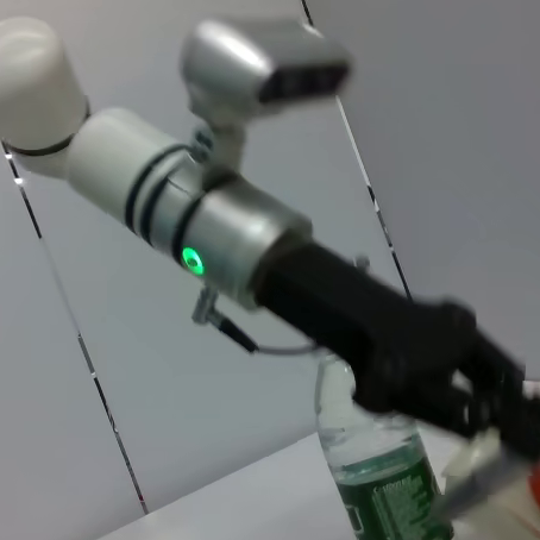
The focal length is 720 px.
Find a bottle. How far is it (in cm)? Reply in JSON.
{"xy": [376, 457], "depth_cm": 42.9}
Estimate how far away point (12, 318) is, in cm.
79.3
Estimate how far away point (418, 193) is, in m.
0.820
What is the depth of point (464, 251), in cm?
78.6
